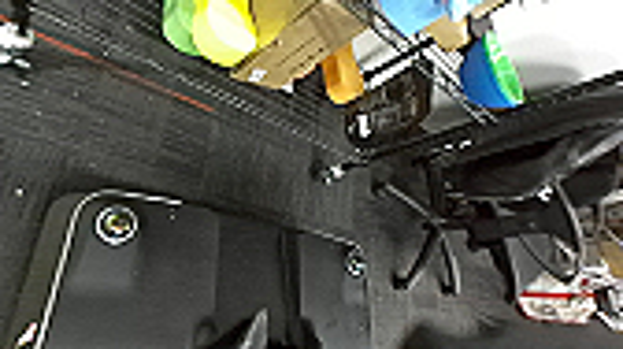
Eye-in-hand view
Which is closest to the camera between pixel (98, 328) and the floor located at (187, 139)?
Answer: pixel (98, 328)
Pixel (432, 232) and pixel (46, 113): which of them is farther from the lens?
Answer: pixel (432, 232)
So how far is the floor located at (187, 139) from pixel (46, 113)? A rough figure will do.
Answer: about 31 cm
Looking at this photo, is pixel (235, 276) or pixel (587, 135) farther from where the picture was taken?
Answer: pixel (587, 135)
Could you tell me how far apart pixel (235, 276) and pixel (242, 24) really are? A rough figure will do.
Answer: about 50 cm
